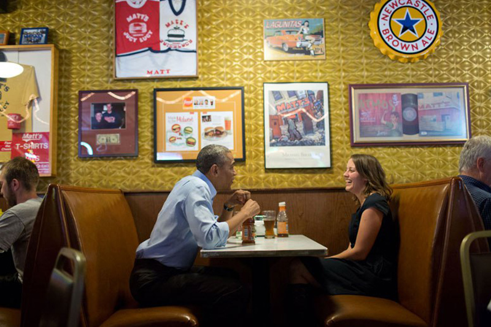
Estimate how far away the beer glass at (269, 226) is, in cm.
268.8
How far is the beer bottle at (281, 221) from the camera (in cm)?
286.3
